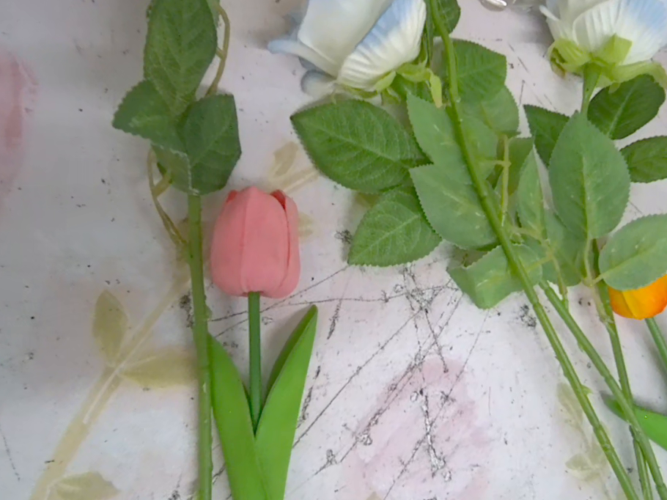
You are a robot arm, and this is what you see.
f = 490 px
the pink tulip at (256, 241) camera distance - 19.4 centimetres.
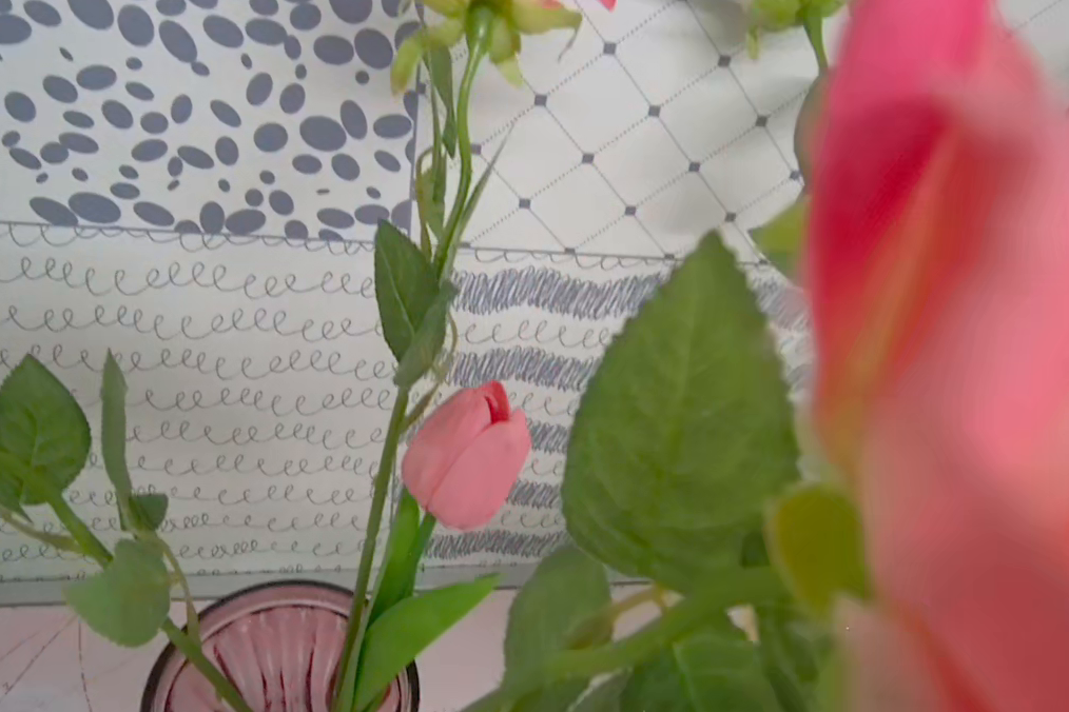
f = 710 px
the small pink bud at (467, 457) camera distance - 22.5 centimetres.
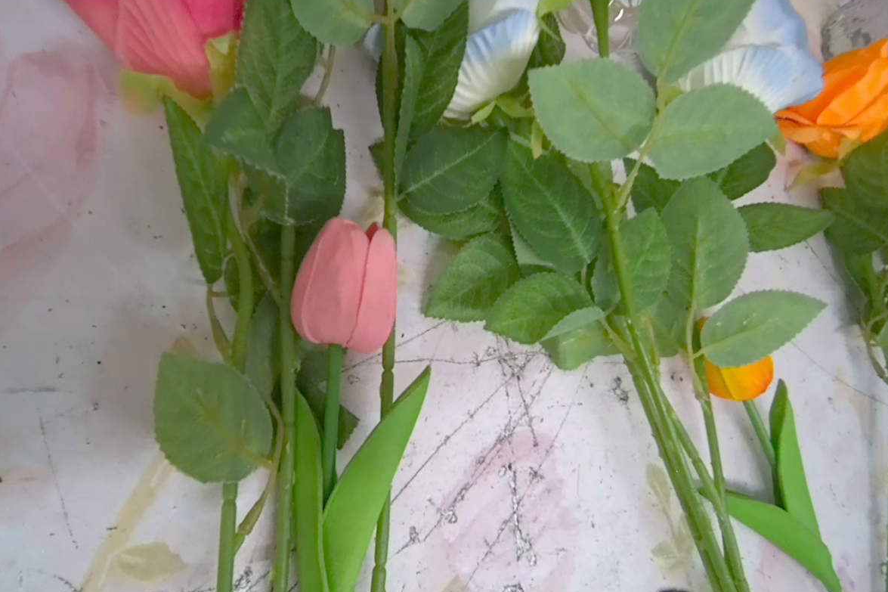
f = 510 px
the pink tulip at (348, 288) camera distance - 17.2 centimetres.
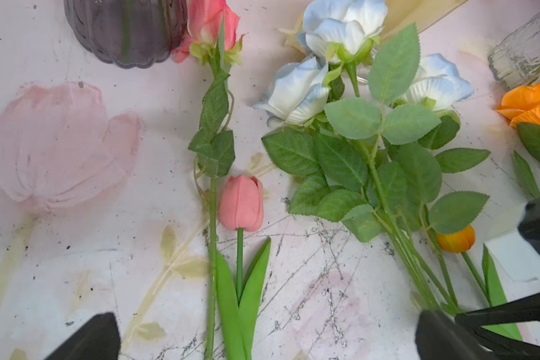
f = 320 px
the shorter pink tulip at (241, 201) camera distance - 25.1 centimetres.
